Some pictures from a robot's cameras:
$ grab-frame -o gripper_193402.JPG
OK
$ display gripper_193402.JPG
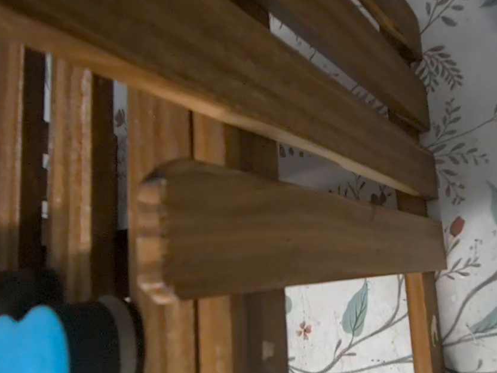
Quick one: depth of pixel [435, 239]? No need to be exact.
19 centimeters

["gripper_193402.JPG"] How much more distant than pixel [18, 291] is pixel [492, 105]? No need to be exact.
6 centimeters

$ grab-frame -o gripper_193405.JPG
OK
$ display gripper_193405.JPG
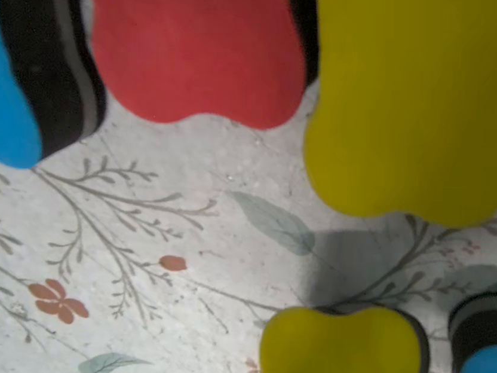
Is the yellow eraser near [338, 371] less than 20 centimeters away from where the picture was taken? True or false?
true

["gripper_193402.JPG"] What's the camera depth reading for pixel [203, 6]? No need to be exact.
9 centimeters

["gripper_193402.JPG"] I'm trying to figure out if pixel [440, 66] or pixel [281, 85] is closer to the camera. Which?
pixel [281, 85]

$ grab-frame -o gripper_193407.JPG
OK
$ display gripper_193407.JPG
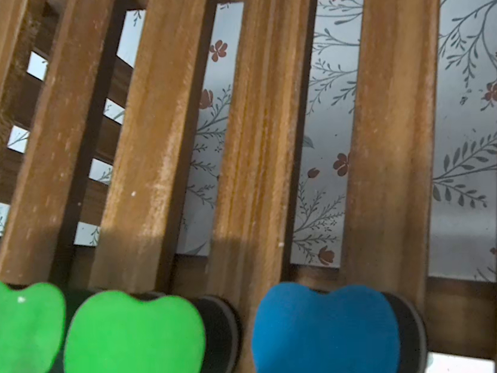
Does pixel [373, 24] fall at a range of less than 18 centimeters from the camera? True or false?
true

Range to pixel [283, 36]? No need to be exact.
13 centimeters

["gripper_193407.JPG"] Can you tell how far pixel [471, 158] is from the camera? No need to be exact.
23 centimeters

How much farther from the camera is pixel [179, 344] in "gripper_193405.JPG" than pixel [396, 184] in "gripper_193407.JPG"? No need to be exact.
4 centimeters

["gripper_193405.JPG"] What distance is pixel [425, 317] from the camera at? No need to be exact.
10 centimeters

